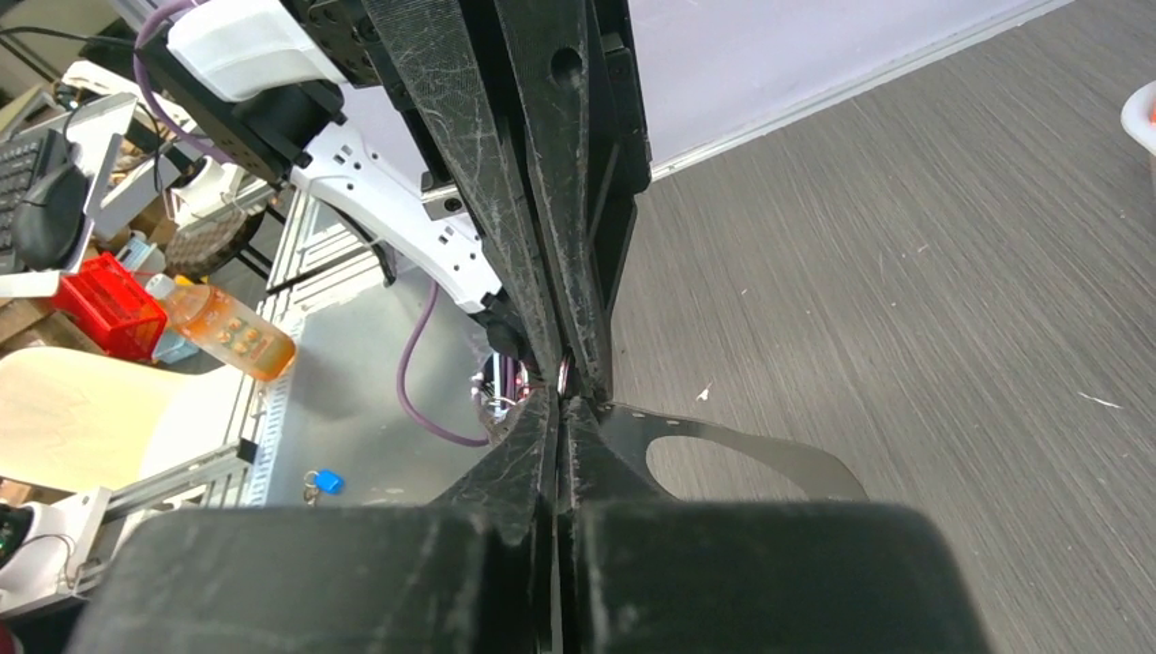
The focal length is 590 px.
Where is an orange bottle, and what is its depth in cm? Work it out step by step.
Pixel: (214, 320)
Edges: (202, 349), (235, 299)
Size in pixels = sqrt((235 - 202)**2 + (349 - 299)**2) = 60 px
Actual size ~ 7.8 cm
Distance from the camera = focal length * actual size / size in pixels = 590 * 7.8 / 60 = 76.7 cm
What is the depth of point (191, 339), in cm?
77.1
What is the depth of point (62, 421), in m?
1.491
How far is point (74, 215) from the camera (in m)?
0.500
